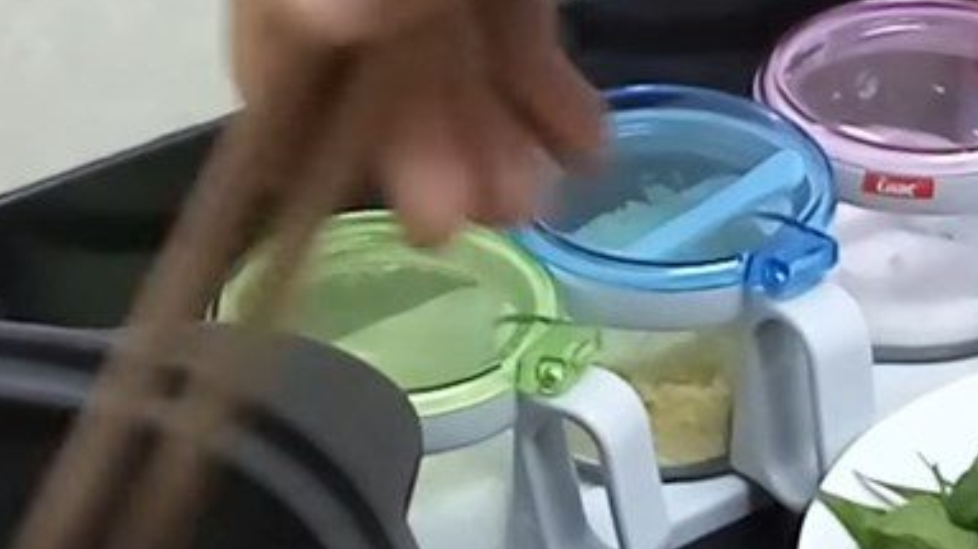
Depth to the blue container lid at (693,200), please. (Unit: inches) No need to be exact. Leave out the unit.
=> 38
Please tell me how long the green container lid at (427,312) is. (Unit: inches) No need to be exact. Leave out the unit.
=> 3
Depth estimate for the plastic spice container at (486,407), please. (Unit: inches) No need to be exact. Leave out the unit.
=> 35
